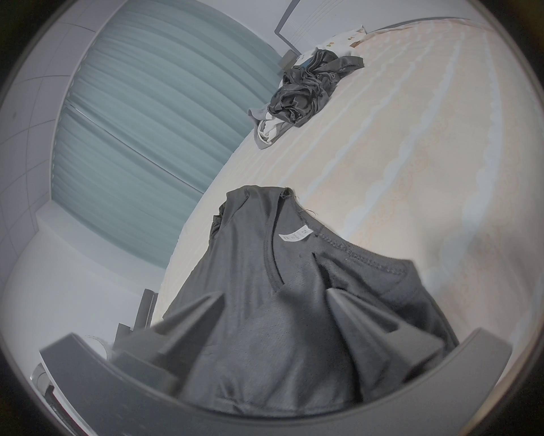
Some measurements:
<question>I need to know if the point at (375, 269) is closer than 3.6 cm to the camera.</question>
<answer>Nope</answer>
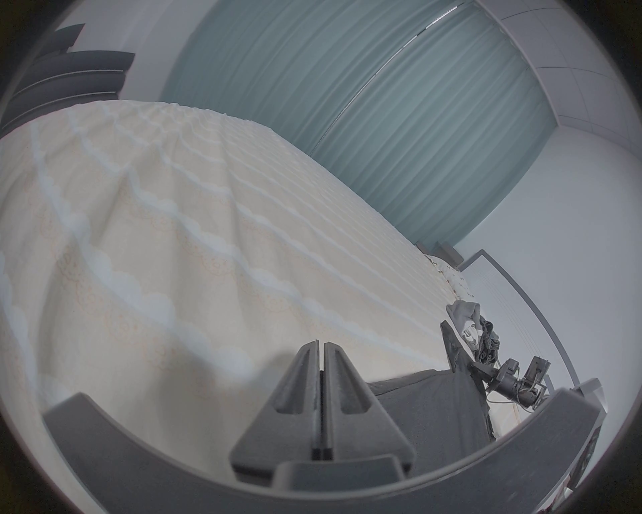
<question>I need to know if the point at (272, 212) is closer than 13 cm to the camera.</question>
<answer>Nope</answer>
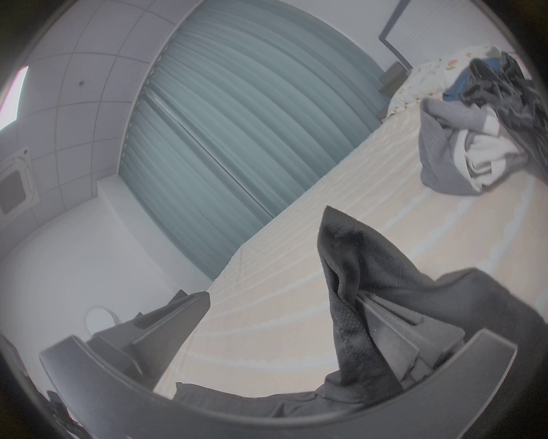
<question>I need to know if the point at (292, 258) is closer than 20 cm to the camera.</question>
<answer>Nope</answer>
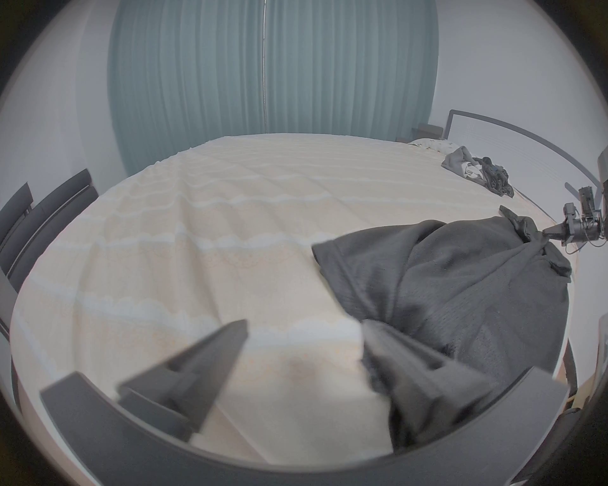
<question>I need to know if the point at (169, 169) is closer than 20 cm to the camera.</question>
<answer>Nope</answer>
